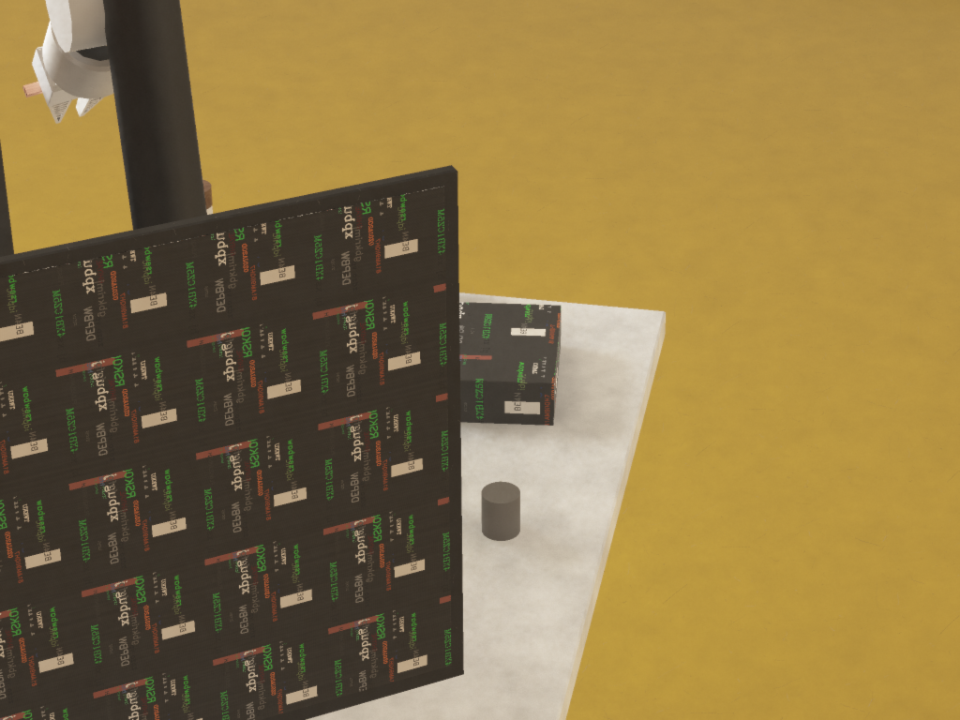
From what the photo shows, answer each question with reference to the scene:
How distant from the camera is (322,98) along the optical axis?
4319 millimetres

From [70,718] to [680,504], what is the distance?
1.790 m

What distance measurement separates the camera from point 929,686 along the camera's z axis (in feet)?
9.337

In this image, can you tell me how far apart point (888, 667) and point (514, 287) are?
3.482 ft

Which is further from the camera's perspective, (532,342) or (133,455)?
(532,342)

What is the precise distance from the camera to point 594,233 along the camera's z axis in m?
3.857

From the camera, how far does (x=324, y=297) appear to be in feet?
4.600

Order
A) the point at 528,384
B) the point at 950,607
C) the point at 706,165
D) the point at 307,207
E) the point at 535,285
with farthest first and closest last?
the point at 706,165, the point at 535,285, the point at 950,607, the point at 528,384, the point at 307,207

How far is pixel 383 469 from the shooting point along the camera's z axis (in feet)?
4.863

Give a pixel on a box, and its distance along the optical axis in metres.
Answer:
(509, 363), 2.129 metres

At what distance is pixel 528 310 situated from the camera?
2211mm

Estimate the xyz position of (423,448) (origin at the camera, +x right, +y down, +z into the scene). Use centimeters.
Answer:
(-3.6, 5.6, 148.7)

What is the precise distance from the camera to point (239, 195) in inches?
156.87

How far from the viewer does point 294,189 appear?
4002 mm

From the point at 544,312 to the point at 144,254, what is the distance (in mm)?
907

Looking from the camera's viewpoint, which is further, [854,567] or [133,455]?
[854,567]

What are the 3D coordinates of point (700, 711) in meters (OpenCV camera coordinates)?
(0.265, 0.421, 2.809)

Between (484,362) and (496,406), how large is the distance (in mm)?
44
